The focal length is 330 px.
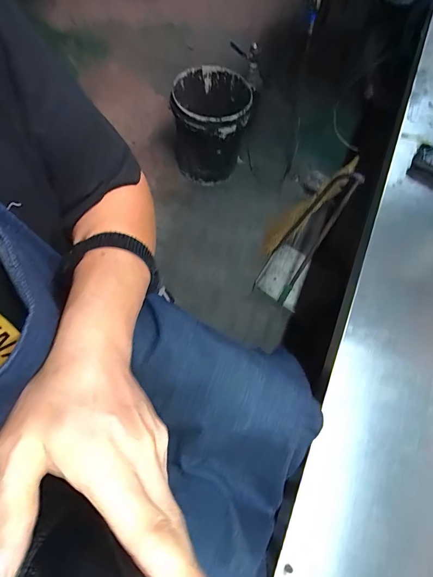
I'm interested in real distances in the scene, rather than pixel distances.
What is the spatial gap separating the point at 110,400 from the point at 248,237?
129.9 cm

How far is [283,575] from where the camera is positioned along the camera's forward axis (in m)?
0.401

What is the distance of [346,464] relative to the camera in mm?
449

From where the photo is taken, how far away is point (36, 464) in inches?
6.64

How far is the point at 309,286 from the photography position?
1.321m

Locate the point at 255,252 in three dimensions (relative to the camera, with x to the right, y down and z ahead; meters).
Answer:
(0.167, -0.153, 1.413)

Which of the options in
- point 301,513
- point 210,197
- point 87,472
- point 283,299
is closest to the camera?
point 87,472

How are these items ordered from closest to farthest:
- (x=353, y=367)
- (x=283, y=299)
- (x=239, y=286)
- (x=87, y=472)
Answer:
1. (x=87, y=472)
2. (x=353, y=367)
3. (x=283, y=299)
4. (x=239, y=286)

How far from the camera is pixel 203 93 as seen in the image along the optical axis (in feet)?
4.435

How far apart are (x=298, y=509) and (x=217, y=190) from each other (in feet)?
4.505

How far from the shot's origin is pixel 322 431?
462 millimetres

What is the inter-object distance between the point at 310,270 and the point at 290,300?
14.0 centimetres

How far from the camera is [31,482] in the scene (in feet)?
0.542

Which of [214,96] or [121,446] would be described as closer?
[121,446]

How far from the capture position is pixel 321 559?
0.406 metres

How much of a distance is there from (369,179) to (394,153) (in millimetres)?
640

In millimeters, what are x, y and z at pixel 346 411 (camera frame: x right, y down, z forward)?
(188, 178, 483)

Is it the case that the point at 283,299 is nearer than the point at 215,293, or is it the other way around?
the point at 283,299

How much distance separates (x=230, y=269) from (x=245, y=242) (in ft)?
0.436

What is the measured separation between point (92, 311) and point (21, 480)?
0.356 feet

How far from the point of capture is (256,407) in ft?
1.406

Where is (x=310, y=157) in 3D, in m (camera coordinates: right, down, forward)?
(0.455, -0.634, 1.610)

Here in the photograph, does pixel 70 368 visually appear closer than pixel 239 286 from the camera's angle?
Yes
